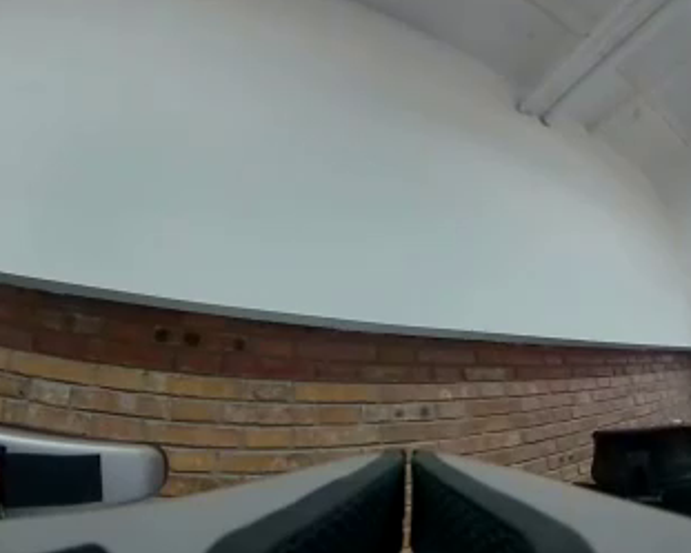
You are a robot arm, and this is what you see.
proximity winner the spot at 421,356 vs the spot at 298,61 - the spot at 421,356
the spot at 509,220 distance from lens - 123.0 centimetres
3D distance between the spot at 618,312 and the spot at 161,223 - 187.2 centimetres
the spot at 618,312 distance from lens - 130.7 centimetres
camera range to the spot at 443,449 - 91.7 centimetres
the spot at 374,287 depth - 90.5 centimetres
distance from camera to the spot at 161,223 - 78.6 centimetres
